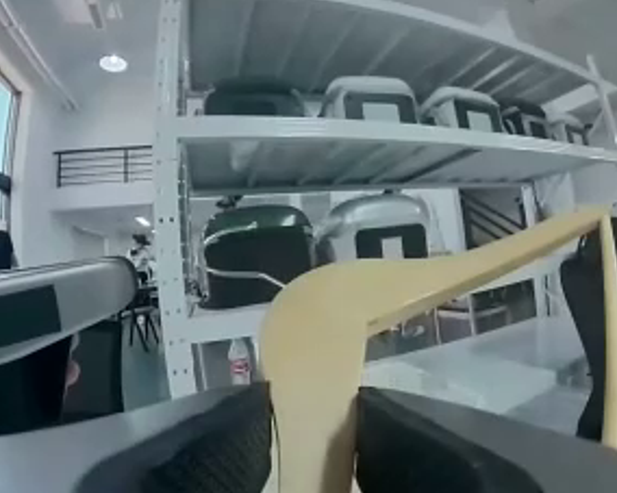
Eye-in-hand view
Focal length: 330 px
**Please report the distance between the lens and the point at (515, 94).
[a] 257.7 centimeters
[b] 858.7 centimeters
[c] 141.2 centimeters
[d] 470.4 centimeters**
c

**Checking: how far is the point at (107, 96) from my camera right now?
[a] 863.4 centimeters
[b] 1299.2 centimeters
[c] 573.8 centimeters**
c

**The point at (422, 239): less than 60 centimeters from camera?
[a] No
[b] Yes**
a

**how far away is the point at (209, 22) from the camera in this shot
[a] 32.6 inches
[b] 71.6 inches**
a

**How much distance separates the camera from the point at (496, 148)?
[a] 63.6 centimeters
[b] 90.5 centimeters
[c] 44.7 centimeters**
b

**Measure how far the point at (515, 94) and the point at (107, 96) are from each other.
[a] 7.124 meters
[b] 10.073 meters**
a

